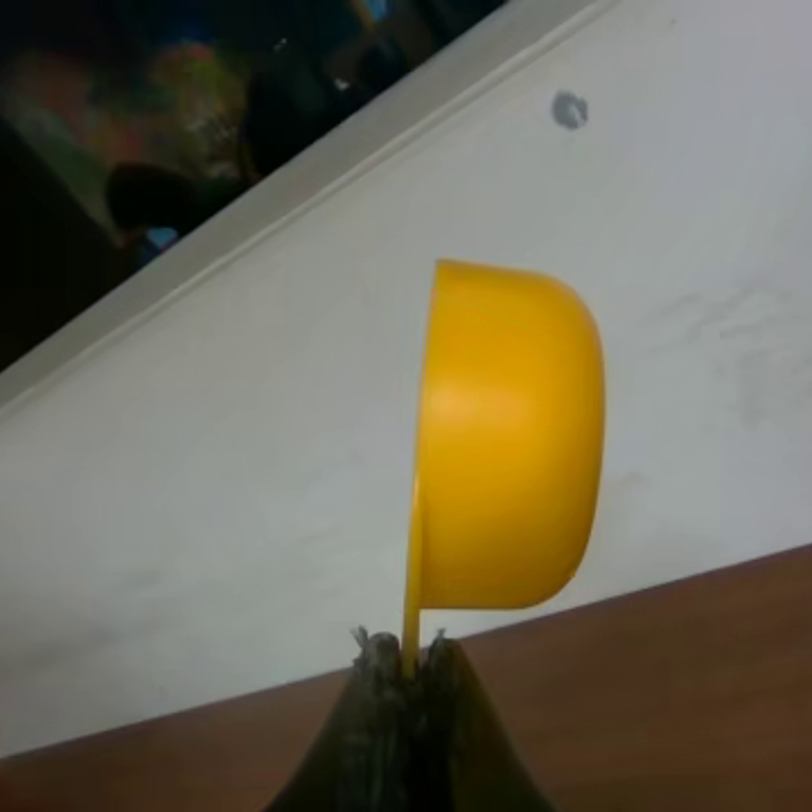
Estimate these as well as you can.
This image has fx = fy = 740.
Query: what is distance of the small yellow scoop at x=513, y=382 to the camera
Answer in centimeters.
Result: About 10.1 centimeters from the camera.
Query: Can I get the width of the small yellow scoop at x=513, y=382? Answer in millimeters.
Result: Roughly 27 millimeters.
